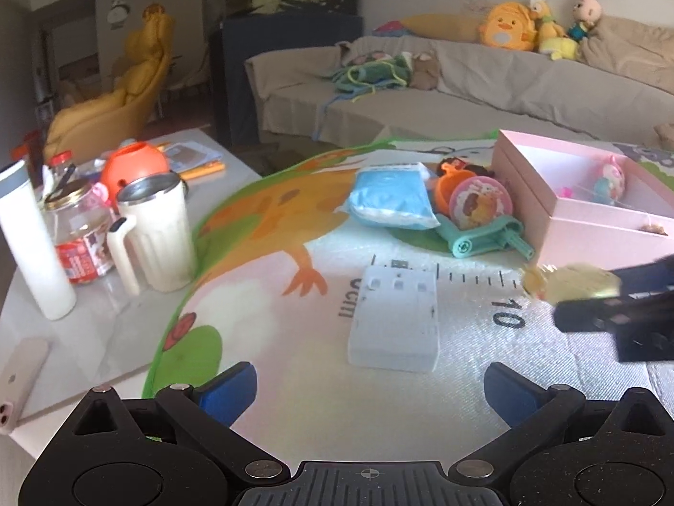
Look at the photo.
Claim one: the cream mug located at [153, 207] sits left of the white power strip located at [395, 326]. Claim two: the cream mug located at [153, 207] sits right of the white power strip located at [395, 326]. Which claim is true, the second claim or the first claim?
The first claim.

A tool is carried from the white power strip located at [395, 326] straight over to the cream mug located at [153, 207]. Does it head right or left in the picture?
Left.

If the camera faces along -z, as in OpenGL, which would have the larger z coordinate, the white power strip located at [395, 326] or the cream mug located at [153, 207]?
The white power strip.

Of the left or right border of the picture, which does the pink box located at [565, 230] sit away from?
Left.

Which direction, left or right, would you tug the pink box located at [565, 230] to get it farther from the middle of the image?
Right.

